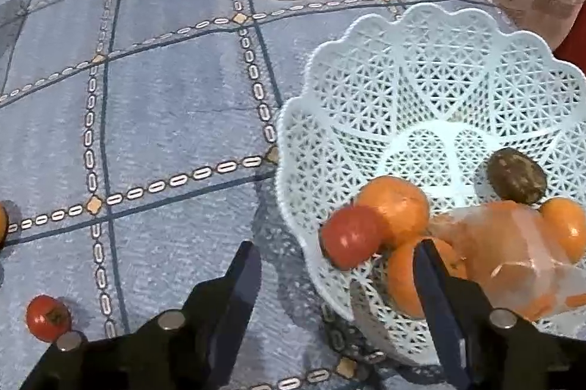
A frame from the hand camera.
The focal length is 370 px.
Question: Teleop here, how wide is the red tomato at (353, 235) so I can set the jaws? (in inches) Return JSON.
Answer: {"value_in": 1.3}

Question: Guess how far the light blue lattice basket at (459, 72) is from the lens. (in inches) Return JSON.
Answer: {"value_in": 9.5}

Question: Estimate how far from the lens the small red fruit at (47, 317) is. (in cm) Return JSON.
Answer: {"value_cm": 14.2}

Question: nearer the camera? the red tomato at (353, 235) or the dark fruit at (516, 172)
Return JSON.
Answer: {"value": "red tomato"}

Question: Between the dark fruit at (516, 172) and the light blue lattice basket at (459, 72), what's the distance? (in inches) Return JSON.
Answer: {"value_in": 3.2}

